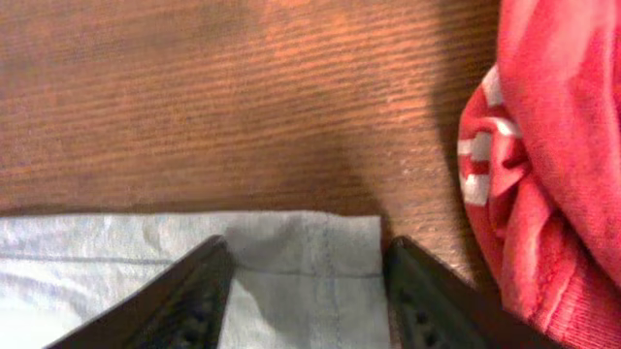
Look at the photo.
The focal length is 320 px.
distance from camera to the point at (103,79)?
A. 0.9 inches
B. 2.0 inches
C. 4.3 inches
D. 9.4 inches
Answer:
C
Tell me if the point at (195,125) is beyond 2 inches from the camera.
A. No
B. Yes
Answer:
B
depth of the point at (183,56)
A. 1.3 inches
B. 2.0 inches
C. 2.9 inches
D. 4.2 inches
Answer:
D
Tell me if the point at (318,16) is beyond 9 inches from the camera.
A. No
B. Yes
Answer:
A
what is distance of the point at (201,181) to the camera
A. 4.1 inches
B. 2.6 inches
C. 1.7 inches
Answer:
A
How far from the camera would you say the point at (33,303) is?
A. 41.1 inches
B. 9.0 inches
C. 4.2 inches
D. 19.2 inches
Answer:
C
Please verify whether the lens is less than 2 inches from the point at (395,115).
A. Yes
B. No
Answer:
B
